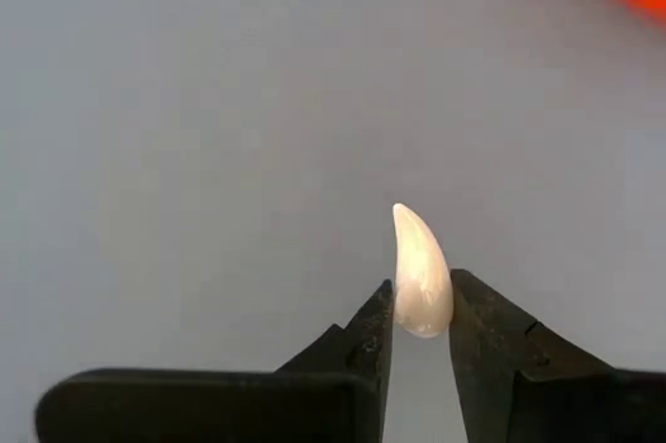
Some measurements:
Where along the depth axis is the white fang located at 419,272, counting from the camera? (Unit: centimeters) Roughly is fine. ~11 centimeters
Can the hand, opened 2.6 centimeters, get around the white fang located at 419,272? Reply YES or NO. YES
